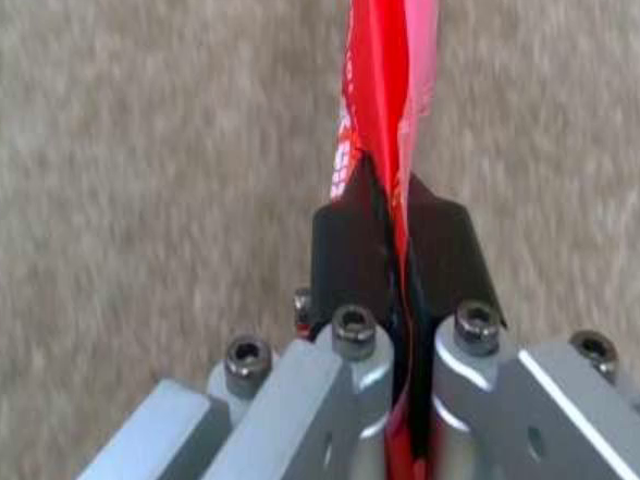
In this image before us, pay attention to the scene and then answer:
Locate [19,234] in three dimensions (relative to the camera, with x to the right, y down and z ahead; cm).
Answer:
(-8.8, -0.1, 15.6)

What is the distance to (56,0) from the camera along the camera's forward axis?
184 mm

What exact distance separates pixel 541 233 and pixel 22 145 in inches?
6.68

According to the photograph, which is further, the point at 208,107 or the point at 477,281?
the point at 208,107

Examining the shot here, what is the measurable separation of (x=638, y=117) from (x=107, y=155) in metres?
0.20

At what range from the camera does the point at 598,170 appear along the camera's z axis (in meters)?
0.19

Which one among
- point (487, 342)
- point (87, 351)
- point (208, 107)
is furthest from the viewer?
point (208, 107)

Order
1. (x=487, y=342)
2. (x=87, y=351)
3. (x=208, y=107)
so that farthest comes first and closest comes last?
(x=208, y=107) → (x=87, y=351) → (x=487, y=342)

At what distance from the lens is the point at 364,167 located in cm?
13.2

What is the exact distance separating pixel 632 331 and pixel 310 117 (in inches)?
4.65

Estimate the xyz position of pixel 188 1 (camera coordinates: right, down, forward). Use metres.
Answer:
(-0.048, -0.066, 0.192)

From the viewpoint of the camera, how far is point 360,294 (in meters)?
0.10

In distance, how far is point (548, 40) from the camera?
8.22 inches

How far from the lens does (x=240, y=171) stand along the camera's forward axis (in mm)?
171

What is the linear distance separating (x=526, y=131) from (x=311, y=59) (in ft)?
0.27

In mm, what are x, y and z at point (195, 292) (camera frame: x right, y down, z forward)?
(-36, 11, 157)

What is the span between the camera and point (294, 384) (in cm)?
7.8

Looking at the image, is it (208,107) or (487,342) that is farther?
(208,107)

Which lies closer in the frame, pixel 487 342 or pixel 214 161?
pixel 487 342

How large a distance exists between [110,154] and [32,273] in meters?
0.04

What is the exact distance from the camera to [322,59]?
19.1 cm

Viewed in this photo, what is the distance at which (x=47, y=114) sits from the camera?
169mm
